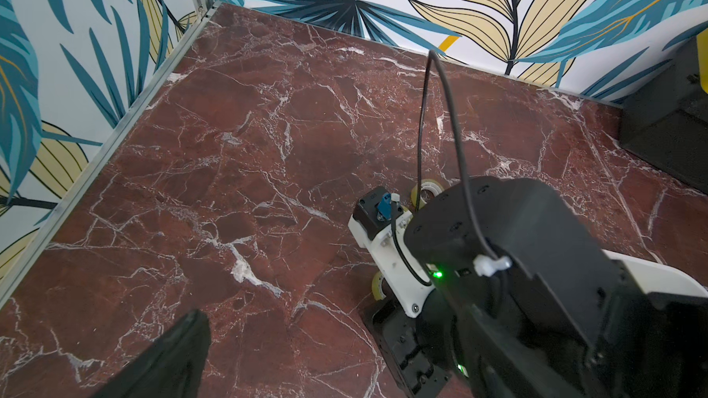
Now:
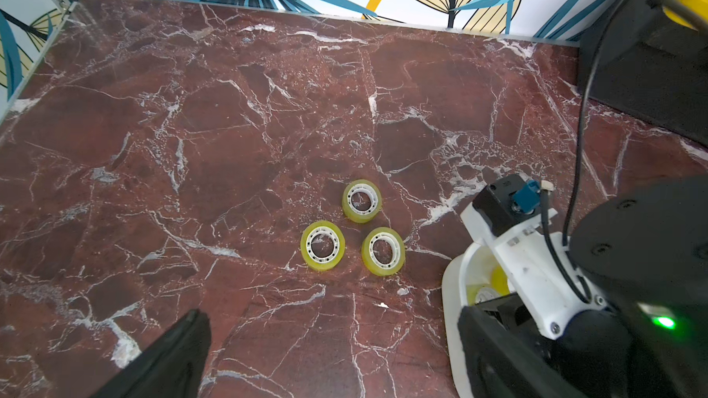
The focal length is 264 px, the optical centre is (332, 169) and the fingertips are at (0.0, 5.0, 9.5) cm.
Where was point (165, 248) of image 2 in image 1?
[273, 201]
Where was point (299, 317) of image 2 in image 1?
[373, 275]
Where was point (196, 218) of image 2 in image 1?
[297, 184]
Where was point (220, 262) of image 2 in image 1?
[314, 220]
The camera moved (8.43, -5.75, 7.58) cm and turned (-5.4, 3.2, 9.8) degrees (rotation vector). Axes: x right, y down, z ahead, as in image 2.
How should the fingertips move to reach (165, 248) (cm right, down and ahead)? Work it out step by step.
Match in image 1: (273, 201)
Lens distortion: small
With the camera's turn undone = (273, 201) rotated by (5.4, -3.2, -9.8) degrees = (262, 187)
Parallax in x = 262 − 165 = 97 px
Pixels from centre = 262 − 332 = -70 px
Depth = (focal length × move right − pixels from centre × move ahead) / parallax = (264 × 8.43 − (-70) × 7.58) / 97 = (2225.52 − (-530.6)) / 97 = 2756.12 / 97 = 28.4 cm
Right of the camera ≈ -18.0 cm
Down from the camera ≈ 8.0 cm
From the fingertips = (right, down, depth) − fingertips = (-18.0, 8.0, 28.4) − (0.0, 5.0, 9.5) = (-18.0, 3.0, 18.9) cm
Between the fingers? no
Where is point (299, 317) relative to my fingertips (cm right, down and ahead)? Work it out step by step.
Match in image 1: (373, 275)
Lens distortion: small
With the camera's turn undone = (373, 275) rotated by (5.4, -3.2, -9.8) degrees = (372, 240)
Parallax in y = 240 − 317 = -77 px
Pixels from centre = 240 − 169 = 71 px
Depth = (focal length × move down − pixels from centre × move ahead) / parallax = (264 × (-5.75) − 71 × 7.58) / (-77) = (-1518 − 538.18) / (-77) = -2056.18 / (-77) = 26.7 cm
Right of the camera ≈ -3.4 cm
Down from the camera ≈ 14.0 cm
From the fingertips = (right, down, depth) − fingertips = (-3.4, 14.0, 26.7) − (0.0, 5.0, 9.5) = (-3.4, 9.0, 17.2) cm
Between the fingers? no
